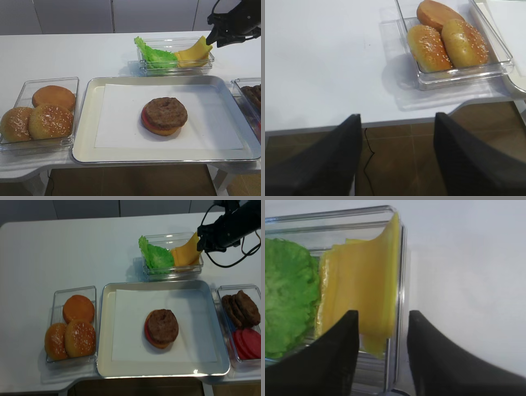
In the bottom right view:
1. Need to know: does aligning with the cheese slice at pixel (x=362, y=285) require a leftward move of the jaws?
Yep.
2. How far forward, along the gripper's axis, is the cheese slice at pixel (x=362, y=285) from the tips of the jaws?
67 millimeters forward.
